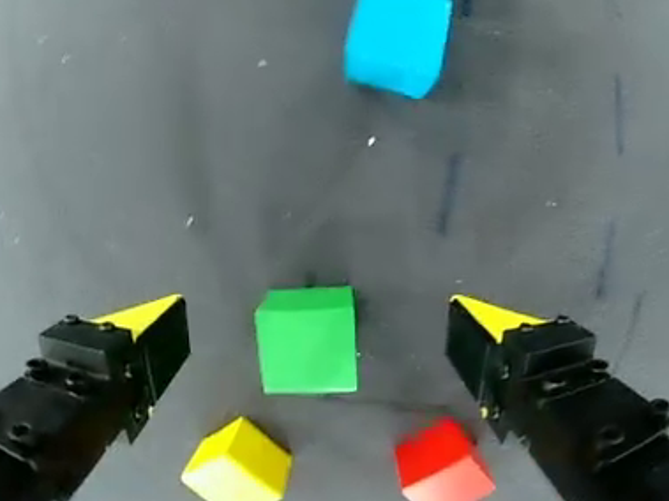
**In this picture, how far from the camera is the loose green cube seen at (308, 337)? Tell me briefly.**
Somewhere near 11.2 cm.

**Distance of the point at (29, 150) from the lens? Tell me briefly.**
Roughly 13.8 cm from the viewpoint.

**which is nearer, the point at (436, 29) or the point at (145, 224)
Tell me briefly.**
The point at (436, 29) is closer.

